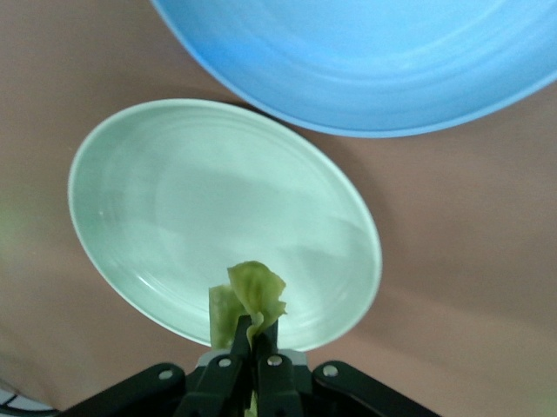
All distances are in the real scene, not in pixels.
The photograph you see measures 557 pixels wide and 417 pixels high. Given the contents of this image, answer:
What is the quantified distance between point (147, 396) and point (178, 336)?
0.791 feet

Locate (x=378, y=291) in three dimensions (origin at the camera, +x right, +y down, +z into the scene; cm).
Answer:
(6.7, 5.6, 22.9)

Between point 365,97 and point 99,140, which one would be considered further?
point 99,140

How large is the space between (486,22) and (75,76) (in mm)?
210

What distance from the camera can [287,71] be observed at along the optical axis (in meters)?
0.152

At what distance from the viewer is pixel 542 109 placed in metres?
0.149

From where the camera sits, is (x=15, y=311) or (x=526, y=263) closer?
(x=526, y=263)

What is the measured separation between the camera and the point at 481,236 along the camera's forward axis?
0.621 ft

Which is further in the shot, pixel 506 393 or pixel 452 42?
pixel 506 393

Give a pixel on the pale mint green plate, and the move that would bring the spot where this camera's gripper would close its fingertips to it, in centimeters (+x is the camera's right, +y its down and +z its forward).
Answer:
[175, 209], offset (-5.9, -6.0, 6.0)

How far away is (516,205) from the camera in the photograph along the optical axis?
17.5 cm

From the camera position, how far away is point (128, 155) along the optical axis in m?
0.201

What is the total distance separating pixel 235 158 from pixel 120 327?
25.2 centimetres

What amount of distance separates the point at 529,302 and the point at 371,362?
0.123 meters

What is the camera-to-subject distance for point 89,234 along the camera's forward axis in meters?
0.221

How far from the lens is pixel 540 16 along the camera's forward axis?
12.0 centimetres

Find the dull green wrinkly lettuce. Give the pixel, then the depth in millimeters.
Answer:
[250, 300], 153 millimeters

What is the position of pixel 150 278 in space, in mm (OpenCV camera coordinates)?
(-100, 53, 257)

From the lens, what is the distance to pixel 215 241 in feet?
0.756
